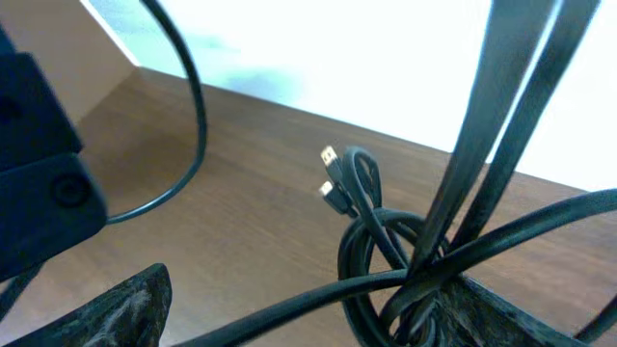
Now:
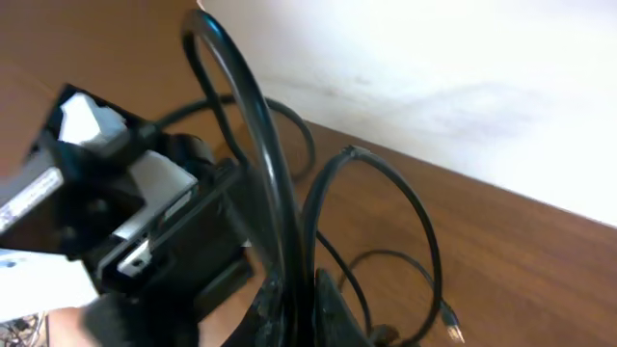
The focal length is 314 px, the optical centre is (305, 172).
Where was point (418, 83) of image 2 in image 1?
[311, 24]
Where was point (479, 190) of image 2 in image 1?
[382, 142]
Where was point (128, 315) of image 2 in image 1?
moved
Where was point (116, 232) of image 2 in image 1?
moved
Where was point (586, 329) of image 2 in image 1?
[484, 266]
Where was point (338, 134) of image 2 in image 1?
[231, 94]
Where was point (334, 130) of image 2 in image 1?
[225, 90]
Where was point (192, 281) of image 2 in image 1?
moved
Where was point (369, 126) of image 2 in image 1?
[263, 82]
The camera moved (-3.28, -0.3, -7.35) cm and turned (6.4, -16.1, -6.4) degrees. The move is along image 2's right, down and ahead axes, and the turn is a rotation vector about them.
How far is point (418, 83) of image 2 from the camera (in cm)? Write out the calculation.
In image 1: (311, 24)
Lens distortion: small
Corrected for the turn = (311, 24) rotated by (-6.4, 16.1, 6.4) degrees = (415, 65)
Parallax in y = 65 - 83 = -18 px
Pixels from centre = 65 - 172 = -107 px
Depth = (focal length * move down - pixels from centre * move ahead) / parallax = (314 * (-0.3) - (-107) * (-7.35)) / (-18) = (-94.2 - 786.45) / (-18) = -880.65 / (-18) = 48.9 cm
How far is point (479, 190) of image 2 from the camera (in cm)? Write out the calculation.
In image 1: (382, 142)
Lens distortion: small
Corrected for the turn = (382, 142) rotated by (-6.4, 16.1, 6.4) degrees = (486, 191)
Parallax in x = 486 - 479 = 7 px, too small to triangulate
Depth ~ 52.9 cm
